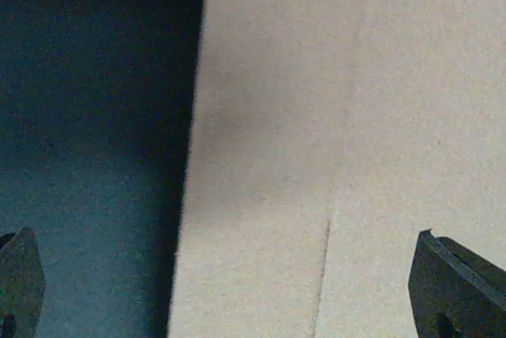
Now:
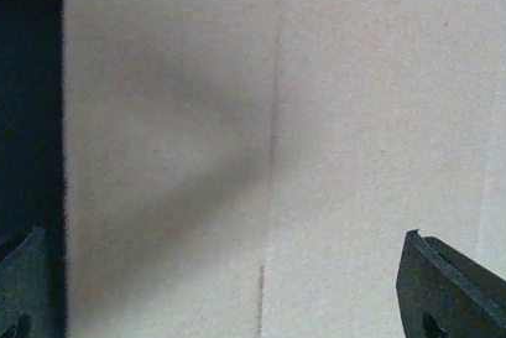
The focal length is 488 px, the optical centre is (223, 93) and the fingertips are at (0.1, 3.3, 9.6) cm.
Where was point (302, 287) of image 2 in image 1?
[362, 246]
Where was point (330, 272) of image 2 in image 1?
[387, 238]
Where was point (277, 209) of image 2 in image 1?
[345, 173]
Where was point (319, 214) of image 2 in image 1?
[380, 185]
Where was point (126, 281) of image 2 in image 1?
[225, 201]
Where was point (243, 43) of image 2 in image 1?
[328, 36]
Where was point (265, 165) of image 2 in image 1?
[338, 133]
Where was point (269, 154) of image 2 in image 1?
[342, 125]
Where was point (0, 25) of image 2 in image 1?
[150, 8]
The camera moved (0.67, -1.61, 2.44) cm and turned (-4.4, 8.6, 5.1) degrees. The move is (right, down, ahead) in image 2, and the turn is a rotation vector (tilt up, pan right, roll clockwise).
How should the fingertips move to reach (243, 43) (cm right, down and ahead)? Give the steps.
In image 1: (328, 36)
Lens distortion: small
With the camera's turn undone = (328, 36) rotated by (4.4, -8.6, -5.1) degrees = (247, -7)
Parallax in y = -7 − 43 = -50 px
Pixels from centre = -7 − 93 = -100 px
Depth = (focal length × move down − pixels from centre × move ahead) / parallax = (488 × (-1.61) − (-100) × 2.44) / (-50) = (-785.68 − (-244)) / (-50) = -541.68 / (-50) = 10.8 cm
Right of the camera = (x − centre x) × depth / focal length = (243 − 223) × 10.8 / 488 = 0.4 cm
Down from the camera = (y − centre y) × depth / focal length = (43 − 93) × 10.8 / 488 = -1.1 cm
From the fingertips = (right, down, depth) − fingertips = (0.4, -1.1, 10.8) − (0.1, 3.3, 9.6) = (0.3, -4.4, 1.2) cm
Between the fingers? no
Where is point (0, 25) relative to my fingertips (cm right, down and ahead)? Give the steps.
In image 1: (150, 8)
Lens distortion: small
With the camera's turn undone = (150, 8) rotated by (4.4, -8.6, -5.1) degrees = (61, -24)
Parallax in x = 61 − 0 = 61 px
Pixels from centre = 61 − 223 = -162 px
Depth = (focal length × move right − pixels from centre × move ahead) / parallax = (488 × 0.67 − (-162) × 2.44) / 61 = (326.96 − (-395.28)) / 61 = 722.24 / 61 = 11.8 cm
Right of the camera = (x − centre x) × depth / focal length = (0 − 223) × 11.8 / 488 = -5.4 cm
Down from the camera = (y − centre y) × depth / focal length = (25 − 93) × 11.8 / 488 = -1.6 cm
From the fingertips = (right, down, depth) − fingertips = (-5.4, -1.6, 11.8) − (0.1, 3.3, 9.6) = (-5.5, -4.9, 2.2) cm
Between the fingers? no
